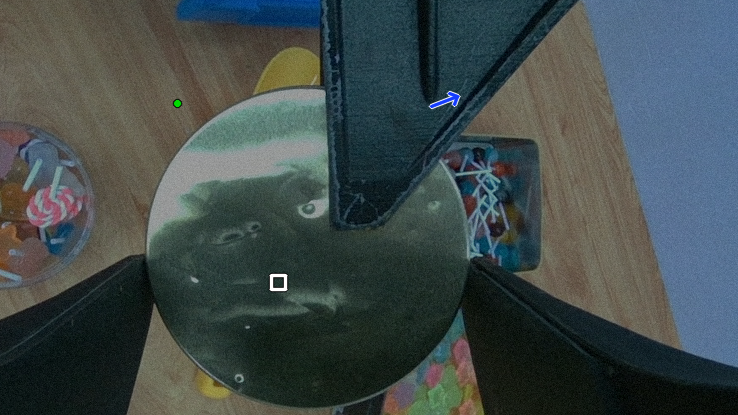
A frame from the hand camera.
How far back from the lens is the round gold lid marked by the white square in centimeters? 13.3
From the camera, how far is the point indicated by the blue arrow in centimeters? 12.4
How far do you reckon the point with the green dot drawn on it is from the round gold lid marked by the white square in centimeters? 25.2
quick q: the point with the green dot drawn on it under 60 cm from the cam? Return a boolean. True
